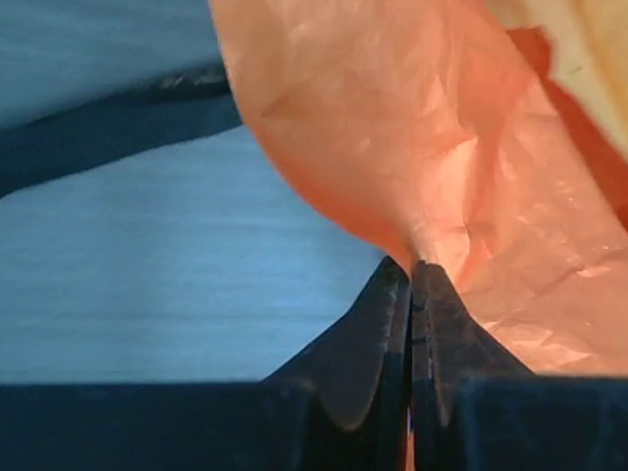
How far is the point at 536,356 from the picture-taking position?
15.3 centimetres

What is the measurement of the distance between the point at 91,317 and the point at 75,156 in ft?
0.219

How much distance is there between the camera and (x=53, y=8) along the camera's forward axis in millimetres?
235

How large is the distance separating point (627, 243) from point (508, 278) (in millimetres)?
34

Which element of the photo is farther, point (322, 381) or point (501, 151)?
point (501, 151)

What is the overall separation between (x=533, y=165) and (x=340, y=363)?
10.0cm

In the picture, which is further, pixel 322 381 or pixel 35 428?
pixel 322 381

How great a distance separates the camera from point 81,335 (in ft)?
0.941

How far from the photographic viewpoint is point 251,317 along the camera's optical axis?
0.957 ft

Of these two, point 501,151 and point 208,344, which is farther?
point 208,344

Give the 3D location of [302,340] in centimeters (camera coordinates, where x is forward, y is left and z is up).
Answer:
(29.9, 0.4, -4.4)

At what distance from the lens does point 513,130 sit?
168 millimetres

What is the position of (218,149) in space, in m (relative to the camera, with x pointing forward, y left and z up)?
(0.260, 0.034, 0.032)

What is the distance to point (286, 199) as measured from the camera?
271mm

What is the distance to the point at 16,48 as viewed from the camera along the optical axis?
0.239 m

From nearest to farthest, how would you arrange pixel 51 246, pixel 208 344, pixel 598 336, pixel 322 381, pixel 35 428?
pixel 35 428 → pixel 322 381 → pixel 598 336 → pixel 51 246 → pixel 208 344

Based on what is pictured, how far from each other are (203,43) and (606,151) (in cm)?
14.8

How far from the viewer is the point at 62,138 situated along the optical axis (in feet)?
0.822

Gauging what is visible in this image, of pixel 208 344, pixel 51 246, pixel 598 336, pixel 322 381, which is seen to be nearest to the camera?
pixel 322 381

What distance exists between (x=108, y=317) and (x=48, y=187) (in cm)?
5.7

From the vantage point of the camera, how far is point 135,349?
0.292 metres

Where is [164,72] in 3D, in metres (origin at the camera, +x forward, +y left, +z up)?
(0.246, 0.051, 0.057)
